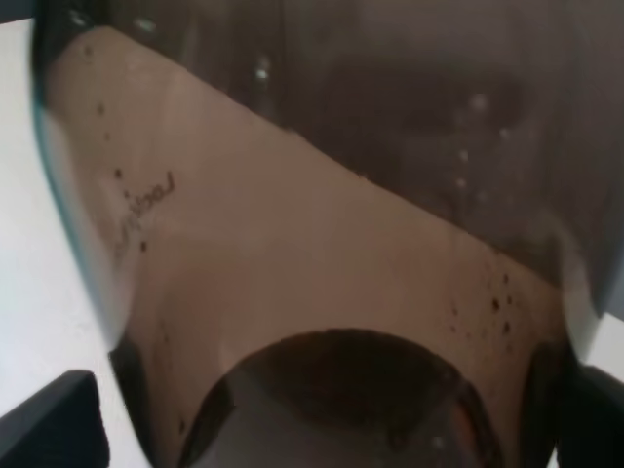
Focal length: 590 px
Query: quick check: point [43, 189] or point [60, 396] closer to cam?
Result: point [60, 396]
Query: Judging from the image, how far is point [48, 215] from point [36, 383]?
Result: 10.1 cm
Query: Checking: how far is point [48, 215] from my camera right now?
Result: 29.0 cm
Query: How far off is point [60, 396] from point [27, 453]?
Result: 1.2 cm
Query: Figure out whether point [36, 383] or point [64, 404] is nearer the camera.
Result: point [64, 404]
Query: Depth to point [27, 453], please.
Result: 9.9 cm
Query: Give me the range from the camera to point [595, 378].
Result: 11.4 cm
